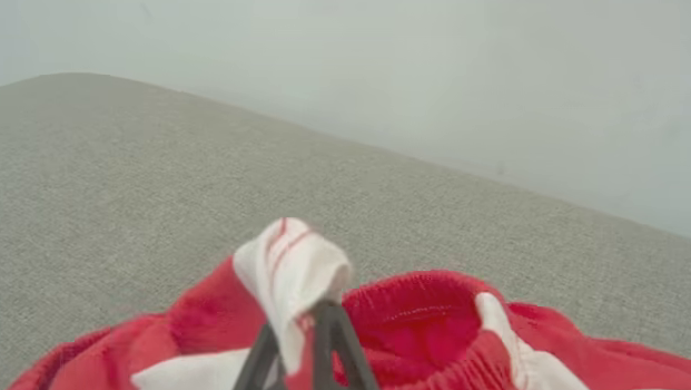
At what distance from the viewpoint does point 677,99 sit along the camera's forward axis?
1.364ft

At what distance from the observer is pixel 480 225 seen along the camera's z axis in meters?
0.28

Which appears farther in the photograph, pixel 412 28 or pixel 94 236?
pixel 412 28

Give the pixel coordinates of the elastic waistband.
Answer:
(435, 384)

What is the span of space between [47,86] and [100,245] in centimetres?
30.5

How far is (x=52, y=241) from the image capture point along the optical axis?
27.5cm

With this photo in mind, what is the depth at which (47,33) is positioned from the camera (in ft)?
2.71

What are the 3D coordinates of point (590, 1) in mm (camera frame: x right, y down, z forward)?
(174, -135, 426)

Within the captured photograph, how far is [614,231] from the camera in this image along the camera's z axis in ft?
0.91

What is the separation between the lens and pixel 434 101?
52.3 centimetres

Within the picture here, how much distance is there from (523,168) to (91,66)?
0.61m

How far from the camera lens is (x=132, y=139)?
0.38 metres

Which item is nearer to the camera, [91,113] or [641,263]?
[641,263]

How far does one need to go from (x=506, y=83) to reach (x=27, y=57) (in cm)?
75.7

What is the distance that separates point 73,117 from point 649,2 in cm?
42.1

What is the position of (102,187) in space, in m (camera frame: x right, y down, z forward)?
(-0.142, -0.005, 0.321)

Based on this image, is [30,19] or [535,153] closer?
[535,153]

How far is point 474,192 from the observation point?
1.016 ft
